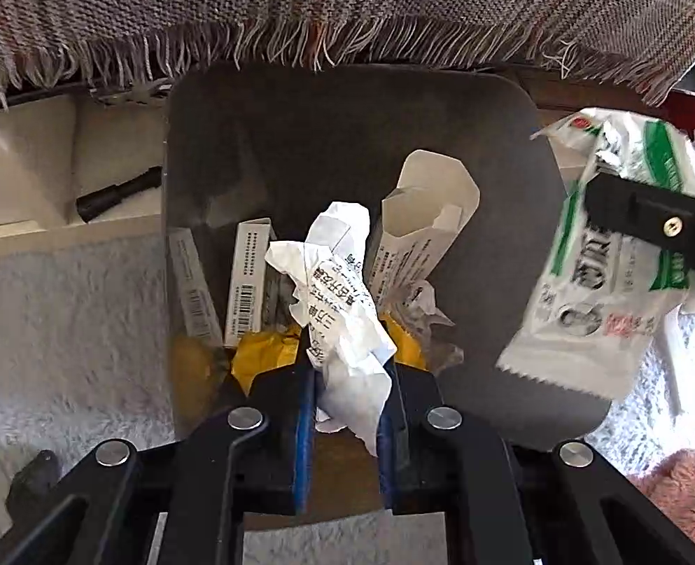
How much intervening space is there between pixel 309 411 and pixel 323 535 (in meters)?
0.324

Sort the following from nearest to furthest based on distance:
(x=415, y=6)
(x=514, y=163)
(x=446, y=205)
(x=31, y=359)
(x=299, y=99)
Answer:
(x=415, y=6) < (x=299, y=99) < (x=514, y=163) < (x=446, y=205) < (x=31, y=359)

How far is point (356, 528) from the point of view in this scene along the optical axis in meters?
0.349

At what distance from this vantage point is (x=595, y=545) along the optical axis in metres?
0.045

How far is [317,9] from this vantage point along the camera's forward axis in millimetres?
142

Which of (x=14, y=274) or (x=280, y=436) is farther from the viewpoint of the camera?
(x=14, y=274)

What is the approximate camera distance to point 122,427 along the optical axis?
0.320 m

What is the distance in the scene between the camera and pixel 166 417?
0.333m

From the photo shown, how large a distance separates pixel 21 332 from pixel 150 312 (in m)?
0.133

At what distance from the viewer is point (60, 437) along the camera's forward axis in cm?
30.2

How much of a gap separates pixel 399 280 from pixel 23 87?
0.253 metres

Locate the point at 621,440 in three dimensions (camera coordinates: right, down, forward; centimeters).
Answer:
(33.8, 20.8, 43.5)

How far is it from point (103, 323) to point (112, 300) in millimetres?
23

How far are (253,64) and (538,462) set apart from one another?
180mm

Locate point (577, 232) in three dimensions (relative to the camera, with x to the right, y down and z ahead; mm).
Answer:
(84, -16, 142)

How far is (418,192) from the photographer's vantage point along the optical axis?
0.909 feet

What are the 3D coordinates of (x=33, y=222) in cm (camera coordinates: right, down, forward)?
(-27.0, -4.2, 29.7)

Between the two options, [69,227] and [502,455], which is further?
[69,227]

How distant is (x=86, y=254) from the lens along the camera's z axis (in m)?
0.337

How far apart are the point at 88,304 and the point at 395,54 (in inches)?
12.59

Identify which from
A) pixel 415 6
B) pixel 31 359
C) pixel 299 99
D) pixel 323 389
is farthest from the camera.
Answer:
pixel 31 359

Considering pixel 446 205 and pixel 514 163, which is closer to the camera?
pixel 514 163

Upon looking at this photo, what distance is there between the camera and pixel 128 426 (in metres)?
0.322
